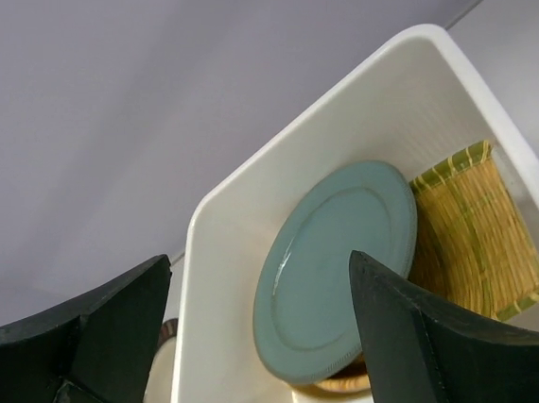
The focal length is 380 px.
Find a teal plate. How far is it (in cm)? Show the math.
Position in the image: (337, 267)
Endpoints: (271, 372), (394, 168)
Span in pixels = √((394 - 271)² + (372 - 168)²) = 238 px
True span ≈ 21.2 cm
Distance from the camera = focal length · true span / span in pixels = 380 · 21.2 / 238 = 33.8 cm
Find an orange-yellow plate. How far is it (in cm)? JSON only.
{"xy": [337, 385], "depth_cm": 28.7}
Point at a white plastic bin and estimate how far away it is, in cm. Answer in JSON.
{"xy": [190, 295], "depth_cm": 41.1}
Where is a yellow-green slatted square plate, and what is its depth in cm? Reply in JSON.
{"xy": [478, 229], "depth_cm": 28.3}
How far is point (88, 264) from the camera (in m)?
0.891
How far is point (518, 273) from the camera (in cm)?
24.1
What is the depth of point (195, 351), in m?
0.380
